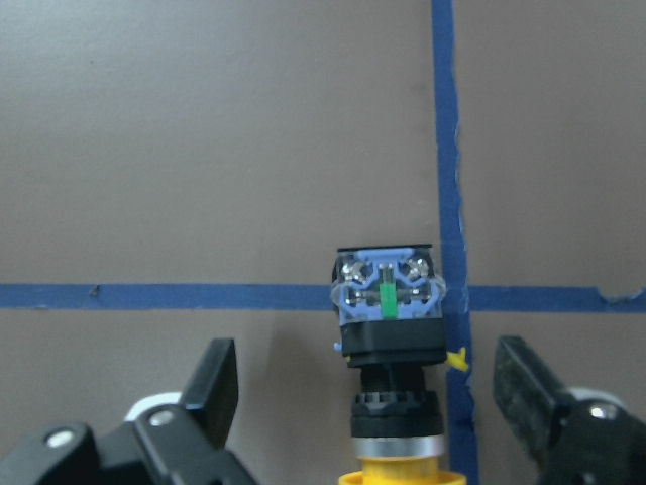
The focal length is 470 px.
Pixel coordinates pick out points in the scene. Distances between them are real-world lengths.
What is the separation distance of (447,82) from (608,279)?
10.3 centimetres

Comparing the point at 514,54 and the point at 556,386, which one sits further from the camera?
the point at 514,54

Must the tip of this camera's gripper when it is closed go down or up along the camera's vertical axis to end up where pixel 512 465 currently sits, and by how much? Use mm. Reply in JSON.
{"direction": "down", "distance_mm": 40}

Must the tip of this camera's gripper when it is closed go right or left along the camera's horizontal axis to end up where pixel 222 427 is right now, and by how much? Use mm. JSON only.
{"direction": "left", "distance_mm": 41}

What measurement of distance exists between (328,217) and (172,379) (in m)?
0.09

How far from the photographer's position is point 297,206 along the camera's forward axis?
190 mm

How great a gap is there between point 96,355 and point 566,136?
0.21m

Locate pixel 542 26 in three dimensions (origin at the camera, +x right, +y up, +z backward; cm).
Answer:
(9.4, 9.5, -21.0)

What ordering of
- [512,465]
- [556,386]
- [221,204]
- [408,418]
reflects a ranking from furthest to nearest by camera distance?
[221,204] > [512,465] > [408,418] > [556,386]

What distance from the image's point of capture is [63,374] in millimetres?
176

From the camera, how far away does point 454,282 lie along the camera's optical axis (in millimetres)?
181

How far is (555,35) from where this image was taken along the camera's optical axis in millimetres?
208

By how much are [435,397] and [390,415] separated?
17 mm

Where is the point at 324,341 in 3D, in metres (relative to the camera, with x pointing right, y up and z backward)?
(-0.003, -0.037, -0.177)

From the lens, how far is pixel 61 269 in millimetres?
186

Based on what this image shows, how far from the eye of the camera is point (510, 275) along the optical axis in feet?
0.59

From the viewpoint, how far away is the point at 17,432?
0.560 ft

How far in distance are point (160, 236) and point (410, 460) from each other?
0.12 m

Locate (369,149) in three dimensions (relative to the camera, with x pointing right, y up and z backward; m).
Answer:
(0.016, 0.038, -0.196)

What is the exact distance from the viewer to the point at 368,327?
149 millimetres

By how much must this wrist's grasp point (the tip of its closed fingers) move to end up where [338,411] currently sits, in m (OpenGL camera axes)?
(-0.009, -0.023, -0.011)

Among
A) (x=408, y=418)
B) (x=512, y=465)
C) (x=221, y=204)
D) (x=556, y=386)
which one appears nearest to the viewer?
(x=556, y=386)

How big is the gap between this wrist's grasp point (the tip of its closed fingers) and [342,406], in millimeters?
25

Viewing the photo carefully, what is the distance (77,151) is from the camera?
19.9 cm

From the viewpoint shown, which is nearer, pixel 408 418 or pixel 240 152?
pixel 408 418

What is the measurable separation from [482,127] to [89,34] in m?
0.18

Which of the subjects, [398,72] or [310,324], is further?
[398,72]
